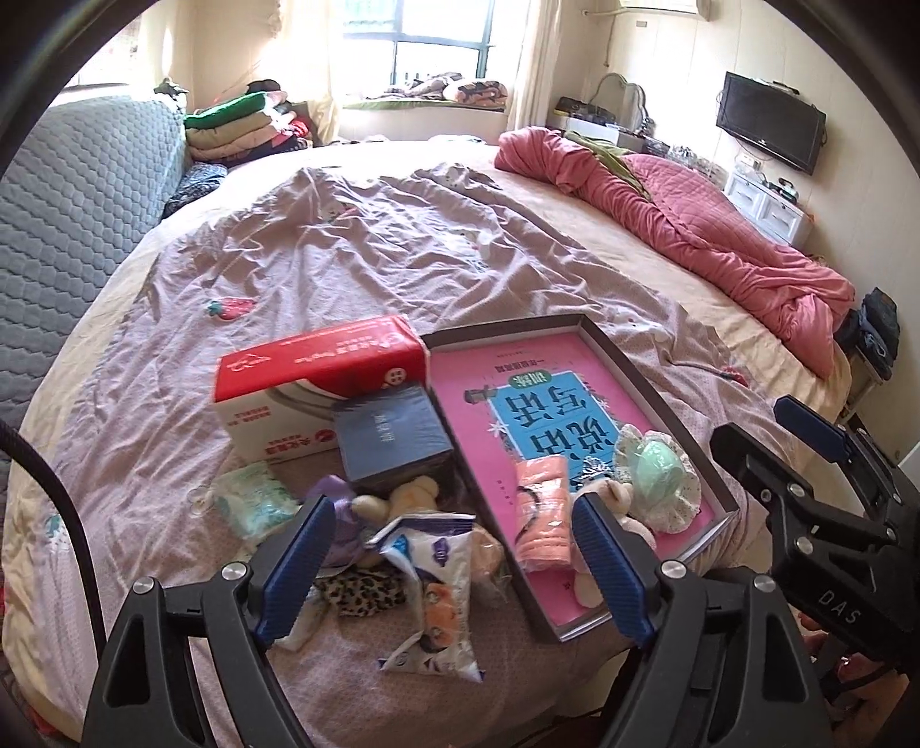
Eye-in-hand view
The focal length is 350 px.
1. Would turning the camera to the right make the mint tissue pack drift toward the edge of the frame? Format: JSON
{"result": "yes"}
2. If the mint tissue pack were pushed straight toward the plush toy, which way would it move from the camera's view, right or left? Format: JSON
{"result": "right"}
3. After a pan to centre the shallow grey box at (650, 397) that stops halfway, on which side of centre does the shallow grey box at (650, 397) remain, right or left? Format: JSON
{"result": "right"}
